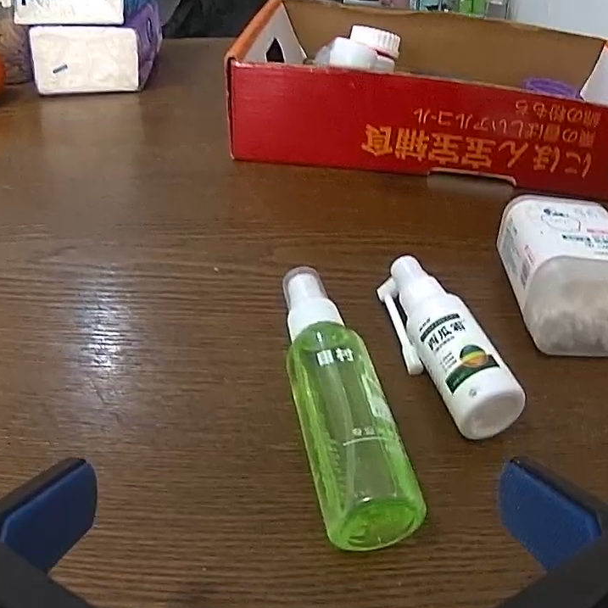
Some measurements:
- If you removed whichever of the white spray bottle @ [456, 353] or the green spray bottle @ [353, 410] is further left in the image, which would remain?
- The white spray bottle
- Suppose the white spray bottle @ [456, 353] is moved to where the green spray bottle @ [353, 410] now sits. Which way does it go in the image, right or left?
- Left
